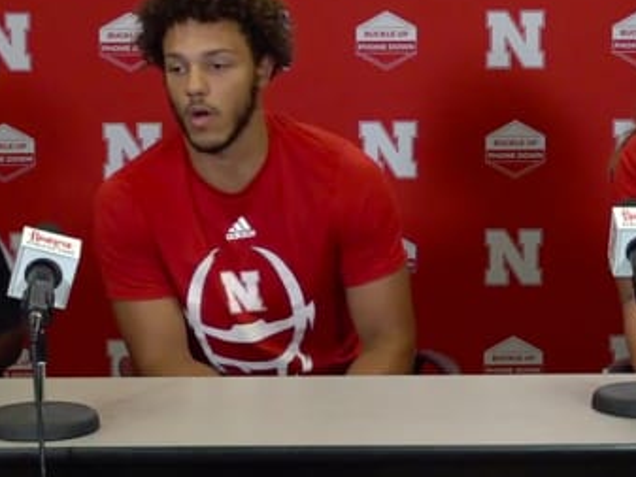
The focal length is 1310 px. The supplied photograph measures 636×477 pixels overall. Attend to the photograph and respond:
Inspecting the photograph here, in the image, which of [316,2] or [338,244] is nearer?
[338,244]

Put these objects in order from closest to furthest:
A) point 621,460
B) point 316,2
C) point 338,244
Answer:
point 621,460 → point 338,244 → point 316,2

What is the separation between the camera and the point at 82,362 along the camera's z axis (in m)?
3.38

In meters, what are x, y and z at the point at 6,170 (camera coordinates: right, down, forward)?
(-0.79, -0.17, 3.31)

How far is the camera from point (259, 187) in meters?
2.45

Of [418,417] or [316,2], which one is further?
[316,2]

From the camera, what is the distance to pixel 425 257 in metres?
3.35

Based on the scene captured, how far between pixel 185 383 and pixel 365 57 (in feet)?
4.99

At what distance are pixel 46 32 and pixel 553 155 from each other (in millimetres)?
1313

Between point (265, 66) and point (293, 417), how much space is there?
1.03 metres

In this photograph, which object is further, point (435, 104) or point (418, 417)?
point (435, 104)

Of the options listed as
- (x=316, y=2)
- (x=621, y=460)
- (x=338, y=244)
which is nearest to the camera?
(x=621, y=460)

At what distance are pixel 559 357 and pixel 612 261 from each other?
1710mm

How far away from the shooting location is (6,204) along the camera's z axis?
3.32 metres

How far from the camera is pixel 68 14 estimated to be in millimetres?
3263

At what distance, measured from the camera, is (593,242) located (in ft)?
11.0

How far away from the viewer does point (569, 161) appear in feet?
10.9

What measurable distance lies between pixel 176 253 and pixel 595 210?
1.35m

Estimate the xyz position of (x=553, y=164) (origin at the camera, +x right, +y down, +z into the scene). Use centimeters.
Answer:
(60, -19, 333)

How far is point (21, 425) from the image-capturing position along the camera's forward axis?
1.65 meters

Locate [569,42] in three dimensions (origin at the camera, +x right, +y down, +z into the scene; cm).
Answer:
(63, -49, 329)

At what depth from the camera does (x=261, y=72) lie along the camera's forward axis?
8.40ft

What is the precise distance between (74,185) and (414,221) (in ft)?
2.84
